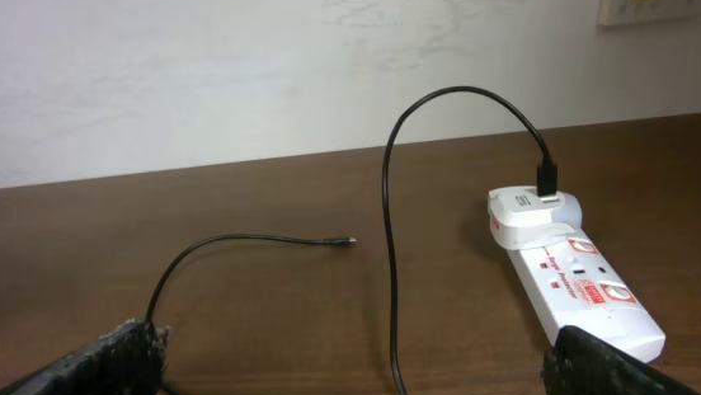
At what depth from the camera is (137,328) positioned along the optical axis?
0.290ft

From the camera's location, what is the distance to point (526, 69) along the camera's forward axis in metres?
0.57

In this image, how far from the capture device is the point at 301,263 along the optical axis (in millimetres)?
402

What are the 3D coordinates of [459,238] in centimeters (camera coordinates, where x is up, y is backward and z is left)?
(-4.0, -40.5, -10.7)

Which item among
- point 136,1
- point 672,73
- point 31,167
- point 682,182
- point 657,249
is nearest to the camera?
point 657,249

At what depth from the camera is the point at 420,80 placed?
0.58m

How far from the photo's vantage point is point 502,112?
0.60m

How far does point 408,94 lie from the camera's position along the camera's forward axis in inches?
23.15

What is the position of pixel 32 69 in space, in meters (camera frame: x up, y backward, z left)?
(0.177, -0.569, 0.438)

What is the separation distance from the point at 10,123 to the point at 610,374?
0.78 m

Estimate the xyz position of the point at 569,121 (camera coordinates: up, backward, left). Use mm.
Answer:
(114, -606, -328)

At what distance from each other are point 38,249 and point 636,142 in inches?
29.99

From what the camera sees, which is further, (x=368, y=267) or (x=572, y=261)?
(x=368, y=267)

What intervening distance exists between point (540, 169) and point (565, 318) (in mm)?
120

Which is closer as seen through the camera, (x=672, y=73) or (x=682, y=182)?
(x=682, y=182)

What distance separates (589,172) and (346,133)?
1.075 feet

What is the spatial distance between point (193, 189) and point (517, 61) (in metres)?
0.48

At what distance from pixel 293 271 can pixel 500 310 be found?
187mm

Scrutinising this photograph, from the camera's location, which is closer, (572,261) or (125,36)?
(572,261)

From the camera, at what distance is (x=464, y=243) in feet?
1.31

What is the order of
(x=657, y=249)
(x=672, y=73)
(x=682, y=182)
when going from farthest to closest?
(x=672, y=73) → (x=682, y=182) → (x=657, y=249)

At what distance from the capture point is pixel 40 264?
45.9 centimetres

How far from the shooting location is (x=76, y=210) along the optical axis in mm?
563
